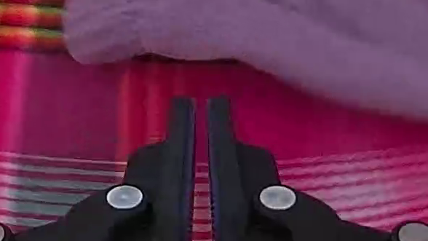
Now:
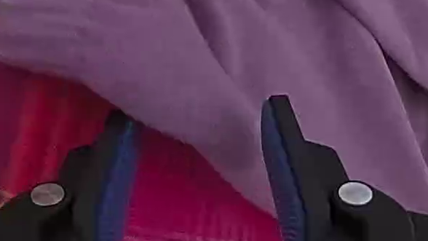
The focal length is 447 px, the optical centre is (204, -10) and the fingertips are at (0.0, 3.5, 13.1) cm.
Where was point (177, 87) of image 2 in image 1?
[244, 33]
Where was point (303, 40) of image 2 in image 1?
out of view
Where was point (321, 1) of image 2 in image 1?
out of view
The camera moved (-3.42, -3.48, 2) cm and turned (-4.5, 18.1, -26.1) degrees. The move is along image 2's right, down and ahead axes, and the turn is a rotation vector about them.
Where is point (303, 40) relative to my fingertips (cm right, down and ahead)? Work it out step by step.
Match in image 1: out of view, so can't triangulate
Depth by eye ~ 19.4 cm
Right of the camera = (x - centre x) * depth / focal length = (303 - 204) * 19.4 / 447 = 4.3 cm
Down from the camera = (y - centre y) * depth / focal length = (40 - (-10)) * 19.4 / 447 = 2.2 cm
Offset = (right, down, depth) - fingertips = (4.3, 2.2, 19.4) - (0.0, 3.5, 13.1) = (4.3, -1.3, 6.3) cm
Is that point where the fingertips would close? no
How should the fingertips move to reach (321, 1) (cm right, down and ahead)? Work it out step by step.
Match in image 1: out of view, so can't triangulate
Depth by eye ~ 20.9 cm
Right of the camera = (x - centre x) * depth / focal length = (321 - 204) * 20.9 / 447 = 5.5 cm
Down from the camera = (y - centre y) * depth / focal length = (1 - (-10)) * 20.9 / 447 = 0.5 cm
Offset = (right, down, depth) - fingertips = (5.5, 0.5, 20.9) - (0.0, 3.5, 13.1) = (5.5, -3.0, 7.8) cm
Is that point where the fingertips would close? no
